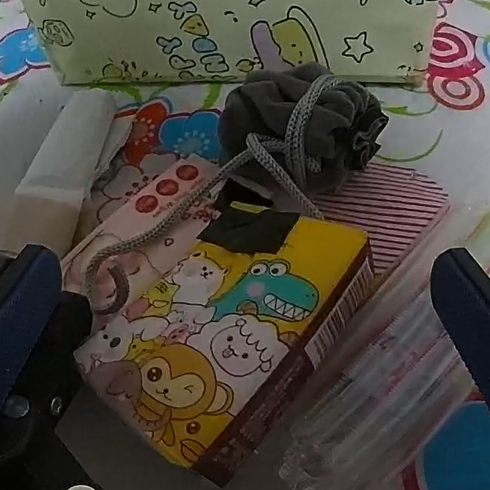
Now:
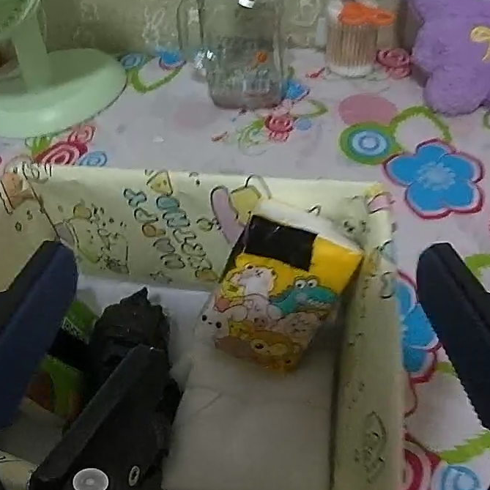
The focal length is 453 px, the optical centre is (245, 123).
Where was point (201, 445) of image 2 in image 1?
moved
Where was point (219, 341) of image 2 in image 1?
moved
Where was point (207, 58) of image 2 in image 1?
out of view
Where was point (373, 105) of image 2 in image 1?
out of view
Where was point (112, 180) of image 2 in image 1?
out of view
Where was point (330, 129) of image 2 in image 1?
out of view
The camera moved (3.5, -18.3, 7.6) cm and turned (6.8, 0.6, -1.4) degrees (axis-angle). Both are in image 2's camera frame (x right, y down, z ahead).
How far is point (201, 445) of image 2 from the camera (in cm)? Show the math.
In image 1: it moved, so can't triangulate
Depth ≈ 15.6 cm
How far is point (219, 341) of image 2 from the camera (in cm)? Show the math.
In image 1: it moved, so can't triangulate
Depth ≈ 18.9 cm
